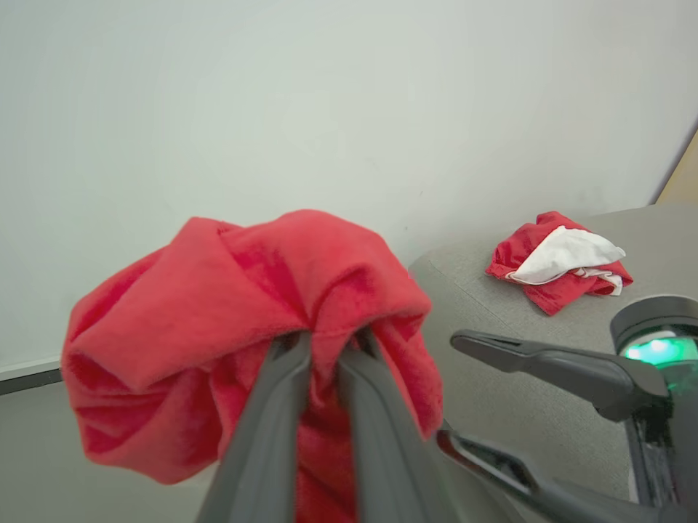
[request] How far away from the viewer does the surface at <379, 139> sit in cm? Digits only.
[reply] 78.4
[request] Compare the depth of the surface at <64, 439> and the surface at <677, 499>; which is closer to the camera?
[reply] surface at <677, 499>
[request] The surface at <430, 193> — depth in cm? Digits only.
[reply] 93.9
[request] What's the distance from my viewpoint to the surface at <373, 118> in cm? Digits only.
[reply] 75.4
